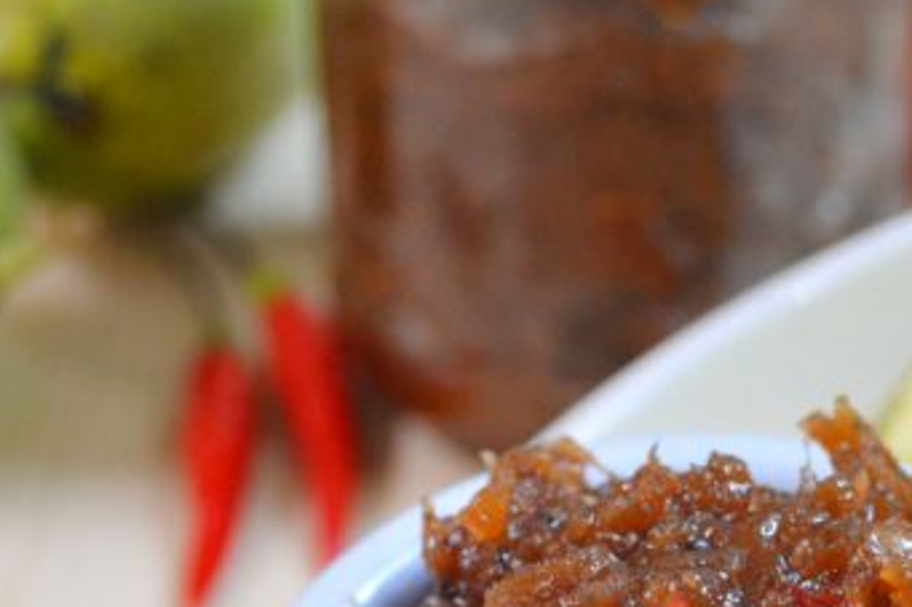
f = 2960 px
[request] Give me the depth of the red chili pepper located at (314, 407). Report lengths in centimeters. No need to be exact. Format: JSON
[reply] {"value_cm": 36}
[request] In the actual world, the spot at pixel (394, 322) is how far from the spot at pixel (405, 92)? Report lengths in centimeters. No need to be exact. Format: JSON
[reply] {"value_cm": 3}
[request] Camera distance of the spot at pixel (841, 84)? Report lengths in centimeters. No need to be exact. Format: JSON
[reply] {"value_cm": 34}
[request] distance camera the spot at pixel (394, 322)
Report lengths in centimeters. No need to be exact. Format: JSON
[reply] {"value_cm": 35}
[request] From the camera, how far is the spot at pixel (405, 92)? Report lengths in centimeters. No need to be exact. Format: JSON
[reply] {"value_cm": 33}
